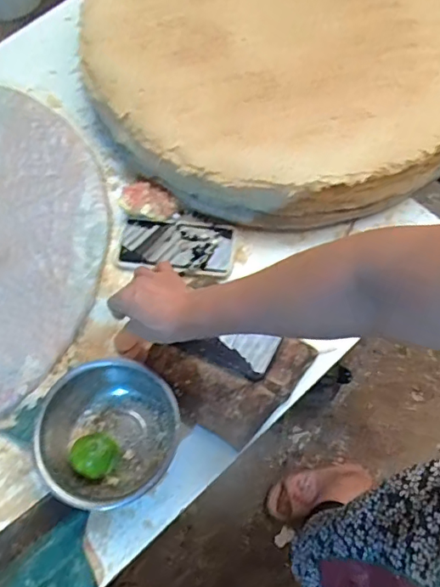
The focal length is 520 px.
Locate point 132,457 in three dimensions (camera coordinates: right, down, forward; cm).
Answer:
(-10.8, 20.2, 63.4)

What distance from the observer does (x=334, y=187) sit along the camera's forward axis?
2.204 ft

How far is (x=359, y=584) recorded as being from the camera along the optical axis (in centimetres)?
57.5

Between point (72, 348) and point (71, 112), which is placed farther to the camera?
point (71, 112)

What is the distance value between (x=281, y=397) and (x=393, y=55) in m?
0.508

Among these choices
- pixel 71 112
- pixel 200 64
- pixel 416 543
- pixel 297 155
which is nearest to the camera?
pixel 416 543

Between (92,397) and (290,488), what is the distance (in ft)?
2.319

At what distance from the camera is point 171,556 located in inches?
46.87

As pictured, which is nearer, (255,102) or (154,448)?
(154,448)

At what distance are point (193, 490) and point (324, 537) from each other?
206mm

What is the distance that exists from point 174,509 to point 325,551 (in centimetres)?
22.1

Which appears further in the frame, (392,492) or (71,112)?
(71,112)

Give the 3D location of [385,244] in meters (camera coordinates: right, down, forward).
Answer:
(0.120, -0.036, 0.371)

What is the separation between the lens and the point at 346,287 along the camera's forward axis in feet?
1.270

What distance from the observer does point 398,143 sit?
2.221 feet

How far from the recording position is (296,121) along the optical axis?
71.3 cm

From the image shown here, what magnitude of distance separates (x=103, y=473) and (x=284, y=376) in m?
0.248

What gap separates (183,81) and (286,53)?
0.155 m

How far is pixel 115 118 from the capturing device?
2.465ft

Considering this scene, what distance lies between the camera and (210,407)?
2.097 feet

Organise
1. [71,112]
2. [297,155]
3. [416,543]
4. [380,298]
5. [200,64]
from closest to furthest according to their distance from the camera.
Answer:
[380,298], [416,543], [297,155], [200,64], [71,112]

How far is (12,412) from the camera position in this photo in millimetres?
659

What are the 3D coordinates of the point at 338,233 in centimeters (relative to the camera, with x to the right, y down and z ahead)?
(17.2, -8.6, 74.1)
